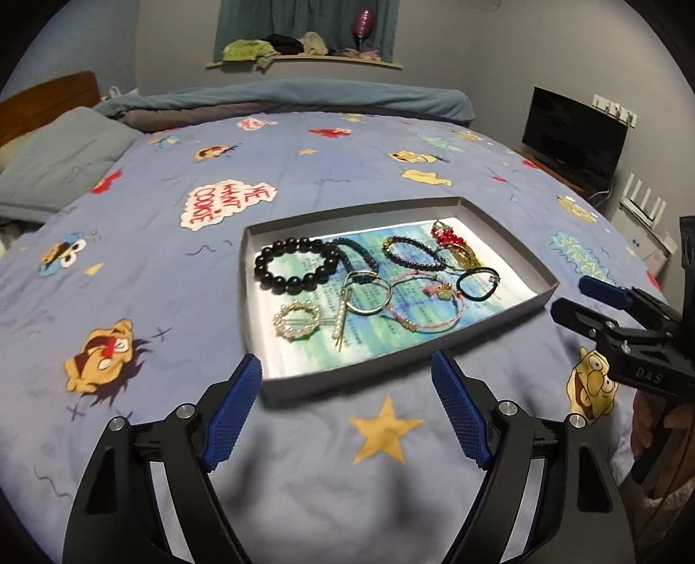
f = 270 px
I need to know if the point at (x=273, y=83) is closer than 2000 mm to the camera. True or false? true
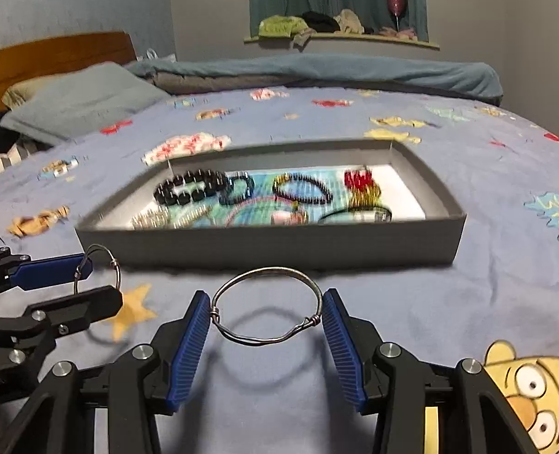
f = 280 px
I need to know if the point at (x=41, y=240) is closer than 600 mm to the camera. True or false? true
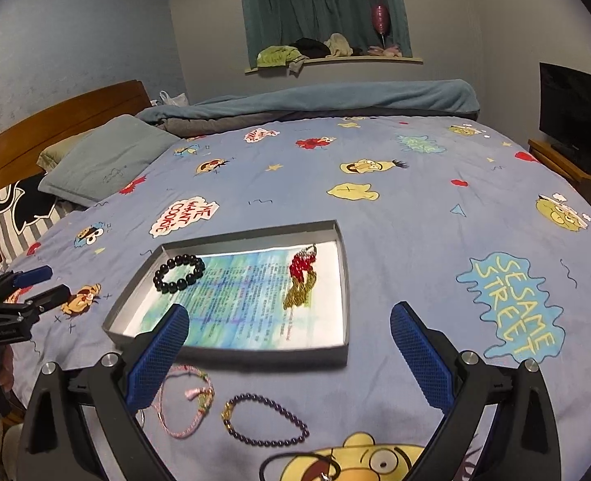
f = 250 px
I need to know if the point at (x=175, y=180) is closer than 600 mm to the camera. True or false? false
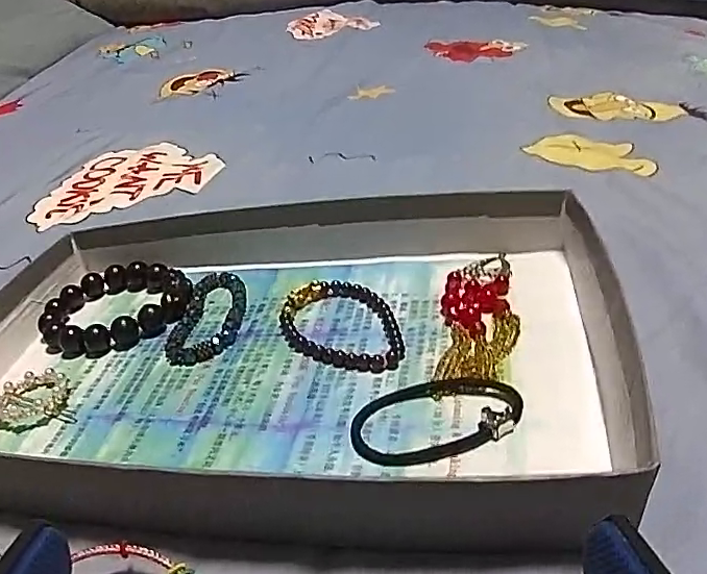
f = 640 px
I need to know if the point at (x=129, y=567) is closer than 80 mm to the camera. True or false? false
